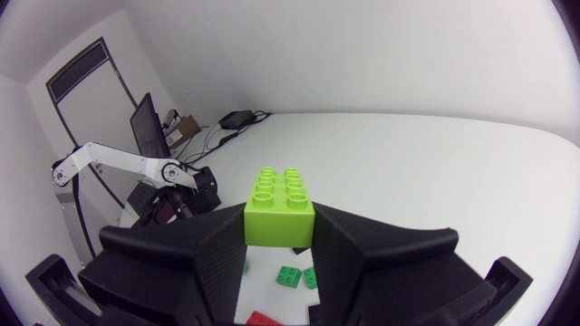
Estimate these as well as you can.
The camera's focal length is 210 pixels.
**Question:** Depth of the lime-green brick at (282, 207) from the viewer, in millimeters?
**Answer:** 99

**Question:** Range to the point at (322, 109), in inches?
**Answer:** 31.3

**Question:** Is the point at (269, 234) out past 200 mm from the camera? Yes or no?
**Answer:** No

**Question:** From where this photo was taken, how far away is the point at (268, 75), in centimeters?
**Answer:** 87.6

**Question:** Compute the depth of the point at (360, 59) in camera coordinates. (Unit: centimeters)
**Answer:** 53.9

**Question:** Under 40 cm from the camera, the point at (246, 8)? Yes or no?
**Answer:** No

